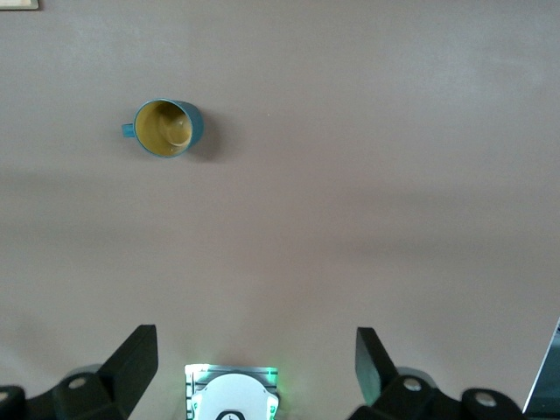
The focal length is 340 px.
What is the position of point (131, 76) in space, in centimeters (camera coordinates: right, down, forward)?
(-24.0, -21.5, 53.6)

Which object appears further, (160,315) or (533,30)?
(160,315)

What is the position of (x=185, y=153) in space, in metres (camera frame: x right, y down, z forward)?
(-0.164, -0.099, 0.576)

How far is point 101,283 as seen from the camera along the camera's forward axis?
65.1 cm

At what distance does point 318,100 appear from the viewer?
1.810ft

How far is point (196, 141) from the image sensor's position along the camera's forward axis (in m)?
0.541

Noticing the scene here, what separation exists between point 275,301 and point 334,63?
17.53 inches

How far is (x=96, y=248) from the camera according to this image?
0.628m

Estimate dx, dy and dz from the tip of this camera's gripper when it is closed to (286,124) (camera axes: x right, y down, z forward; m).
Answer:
(0.018, -0.204, 0.399)

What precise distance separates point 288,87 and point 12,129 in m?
0.462

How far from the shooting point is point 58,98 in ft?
1.784

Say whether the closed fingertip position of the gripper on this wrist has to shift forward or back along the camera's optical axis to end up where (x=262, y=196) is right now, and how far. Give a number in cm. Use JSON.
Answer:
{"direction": "forward", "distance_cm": 43.8}

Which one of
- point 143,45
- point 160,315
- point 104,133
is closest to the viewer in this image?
point 143,45

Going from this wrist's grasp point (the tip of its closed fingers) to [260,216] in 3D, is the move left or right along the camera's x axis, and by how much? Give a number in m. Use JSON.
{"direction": "left", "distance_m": 0.029}

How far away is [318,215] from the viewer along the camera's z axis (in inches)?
24.21

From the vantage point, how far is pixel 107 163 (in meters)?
0.579

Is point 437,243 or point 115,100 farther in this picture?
point 437,243

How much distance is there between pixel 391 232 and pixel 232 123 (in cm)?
34.6

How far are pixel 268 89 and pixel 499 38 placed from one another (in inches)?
14.60

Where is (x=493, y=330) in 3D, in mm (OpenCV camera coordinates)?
(444, 249, 703)

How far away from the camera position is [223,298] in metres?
0.667

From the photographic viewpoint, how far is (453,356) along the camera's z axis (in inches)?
28.45

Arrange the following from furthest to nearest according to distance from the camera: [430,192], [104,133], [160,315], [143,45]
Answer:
[160,315] > [430,192] > [104,133] > [143,45]

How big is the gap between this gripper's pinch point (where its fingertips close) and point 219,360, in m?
0.619

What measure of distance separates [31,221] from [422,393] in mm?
713

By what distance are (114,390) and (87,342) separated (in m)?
0.708

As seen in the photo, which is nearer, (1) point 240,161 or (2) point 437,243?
(1) point 240,161
